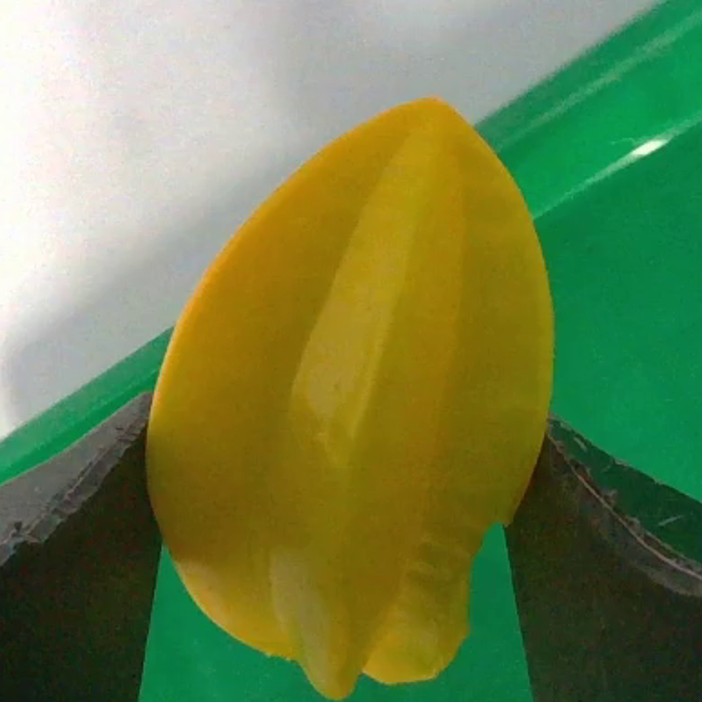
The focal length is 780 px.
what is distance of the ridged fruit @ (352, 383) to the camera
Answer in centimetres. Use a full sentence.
In this image, the depth of the ridged fruit @ (352, 383) is roughly 10.4 cm.

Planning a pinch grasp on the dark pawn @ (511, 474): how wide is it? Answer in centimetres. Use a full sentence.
I'd need a view that shows the dark pawn, and this one doesn't.

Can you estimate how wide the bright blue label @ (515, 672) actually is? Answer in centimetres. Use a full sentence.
I don't see a bright blue label.

